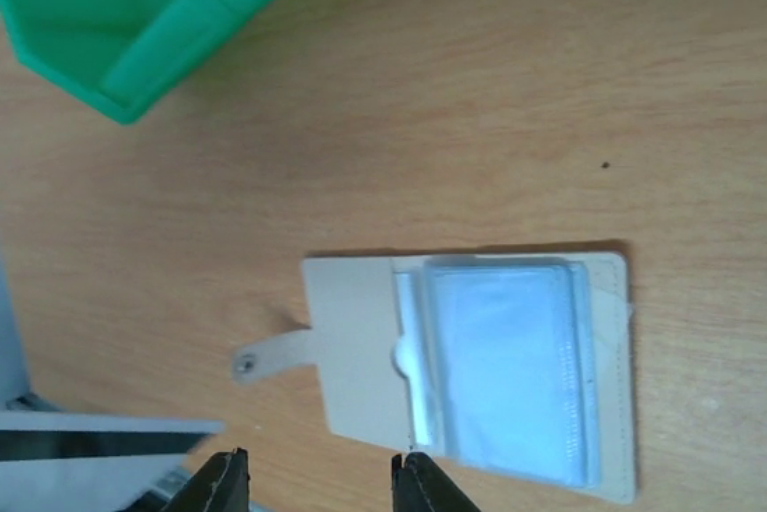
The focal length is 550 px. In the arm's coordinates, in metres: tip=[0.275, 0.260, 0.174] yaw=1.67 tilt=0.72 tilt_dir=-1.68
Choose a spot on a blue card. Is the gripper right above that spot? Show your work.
Blue card: pixel (508, 367)
Spot straight below the gripper: (586, 279)
Gap right in the picture ≈ -0.024 m
Gap up in the picture ≈ -0.043 m
Picture right, in the arm's axes = (cos(yaw), sin(yaw)) = (cos(1.67), sin(1.67)) = (-0.099, 0.995)
Picture up, in the arm's axes = (-sin(yaw), cos(yaw)) = (-0.995, -0.099)
Move = gap right × picture right + gap up × picture up = -0.024 × (-0.099, 0.995) + (-0.043) × (-0.995, -0.099) = (0.045, -0.020) m
New position = tip + move = (0.275, 0.260) + (0.045, -0.020) = (0.320, 0.240) m
Length of the move = √(0.045² + (-0.020)²) = 0.049 m
Lined up (within 0.02 m)? 0.049 ≥ 0.02, so no
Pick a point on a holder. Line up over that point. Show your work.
Holder: pixel (363, 349)
Spot straight below the gripper: (586, 279)
Gap right in the picture ≈ -0.102 m
Gap up in the picture ≈ -0.058 m
Picture right, in the arm's axes = (cos(yaw), sin(yaw)) = (cos(1.67), sin(1.67)) = (-0.099, 0.995)
Picture up, in the arm's axes = (-sin(yaw), cos(yaw)) = (-0.995, -0.099)
Move = gap right × picture right + gap up × picture up = -0.102 × (-0.099, 0.995) + (-0.058) × (-0.995, -0.099) = (0.068, -0.096) m
New position = tip + move = (0.275, 0.260) + (0.068, -0.096) = (0.343, 0.164) m
Length of the move = √(0.068² + (-0.096)²) = 0.118 m
Lined up already (within 0.02 m)? 0.118 ≥ 0.02, so no
